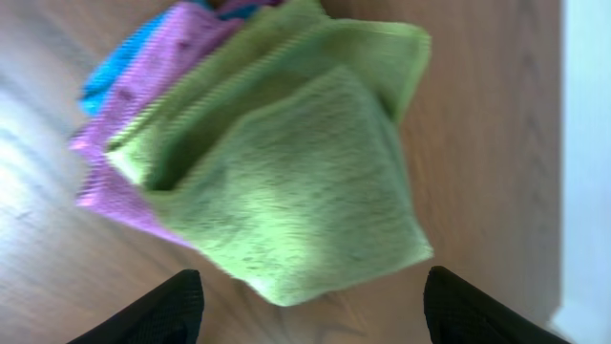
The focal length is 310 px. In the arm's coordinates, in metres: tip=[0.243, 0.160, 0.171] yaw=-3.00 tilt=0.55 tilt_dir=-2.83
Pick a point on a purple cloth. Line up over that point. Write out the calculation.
Purple cloth: pixel (192, 32)
Going straight down, the gripper lands at: (186, 142)
Error right in the picture ≈ -0.004 m
Error up in the picture ≈ 0.074 m
Picture right, in the arm's axes = (cos(yaw), sin(yaw)) = (cos(-3.00), sin(-3.00)) = (-0.990, -0.141)
Picture up, in the arm's axes = (-sin(yaw), cos(yaw)) = (0.141, -0.990)
Move = error right · picture right + error up · picture up = -0.004 · (-0.990, -0.141) + 0.074 · (0.141, -0.990) = (0.014, -0.073) m
Target = tip + move = (0.243, 0.160) + (0.014, -0.073) = (0.257, 0.087) m
Distance to move = √(0.014² + (-0.073)²) = 0.074 m
Lined up already (within 0.02 m)? 0.074 ≥ 0.02, so no
